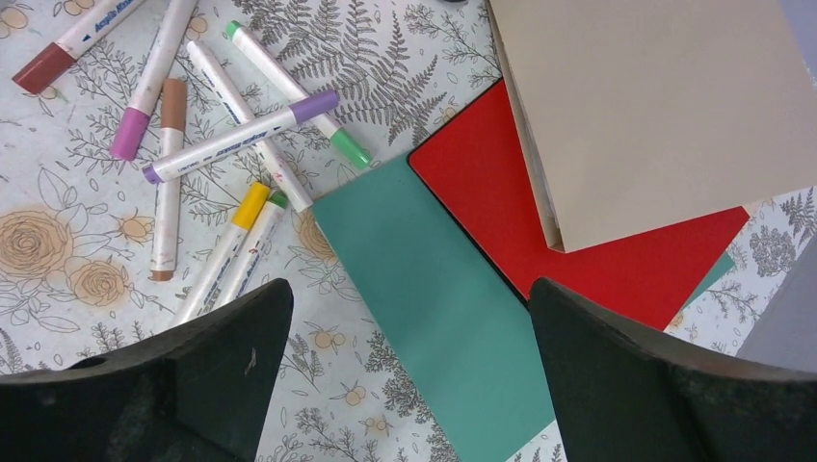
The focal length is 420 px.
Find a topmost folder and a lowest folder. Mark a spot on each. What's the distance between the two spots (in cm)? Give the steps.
Topmost folder: at (655, 106), depth ~ 32.7 cm
Lowest folder: at (434, 298), depth ~ 30.4 cm
Difference across the image ~ 23.1 cm
Depth difference = 32.7 - 30.4 = 2.3 cm
Distance = sqrt(difference across the image**2 + depth difference**2) = sqrt(23.1**2 + 2.3**2) = 23.2 cm
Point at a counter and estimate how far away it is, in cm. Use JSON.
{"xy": [385, 58], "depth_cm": 29.9}
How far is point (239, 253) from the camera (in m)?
0.262
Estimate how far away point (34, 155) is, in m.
0.237
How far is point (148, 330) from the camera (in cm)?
25.5
